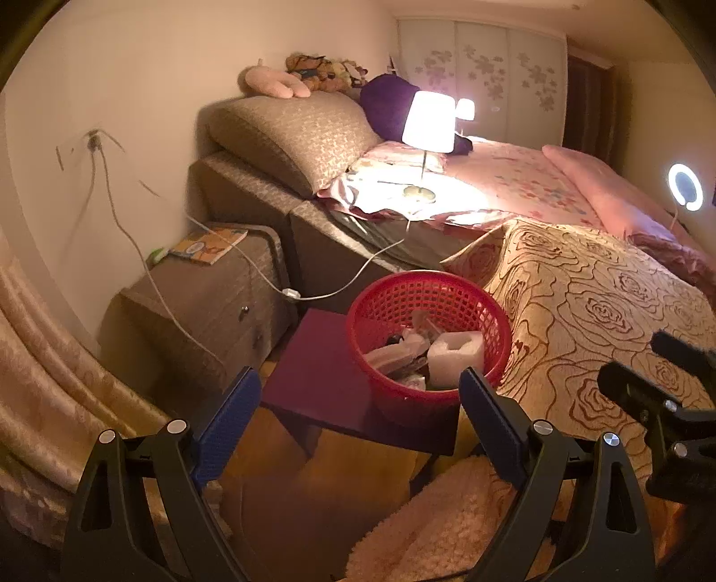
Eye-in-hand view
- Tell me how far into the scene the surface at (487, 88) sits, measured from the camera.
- about 241.9 cm
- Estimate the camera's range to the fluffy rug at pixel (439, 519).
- about 19.2 cm
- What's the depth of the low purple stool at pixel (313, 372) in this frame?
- about 49.4 cm
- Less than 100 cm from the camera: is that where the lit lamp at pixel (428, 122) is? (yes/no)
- yes
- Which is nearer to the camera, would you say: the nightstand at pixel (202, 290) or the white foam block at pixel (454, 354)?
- the white foam block
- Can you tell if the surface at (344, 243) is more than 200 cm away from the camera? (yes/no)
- no
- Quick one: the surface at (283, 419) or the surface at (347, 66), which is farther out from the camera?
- the surface at (347, 66)
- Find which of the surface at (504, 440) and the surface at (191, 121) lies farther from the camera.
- the surface at (191, 121)
